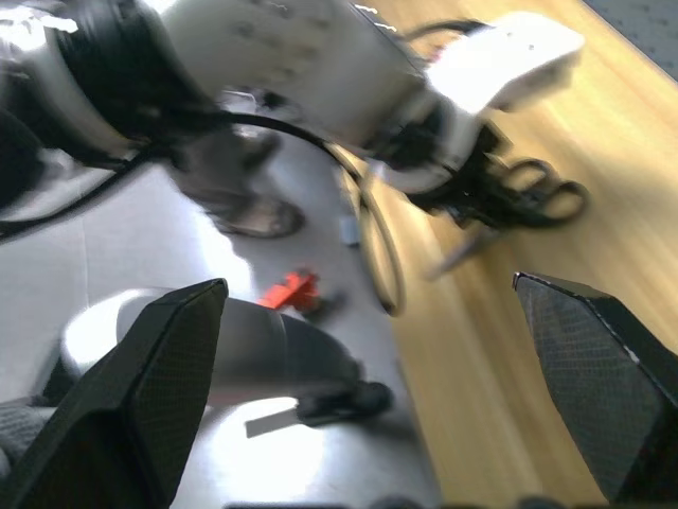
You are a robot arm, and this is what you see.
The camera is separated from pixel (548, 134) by 13 inches.
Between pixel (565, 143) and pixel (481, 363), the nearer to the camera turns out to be pixel (481, 363).
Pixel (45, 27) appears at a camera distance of 6 inches.
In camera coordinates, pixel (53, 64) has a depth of 6 inches.
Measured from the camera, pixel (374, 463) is 32 inches away.
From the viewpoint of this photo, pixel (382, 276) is 12 inches away.
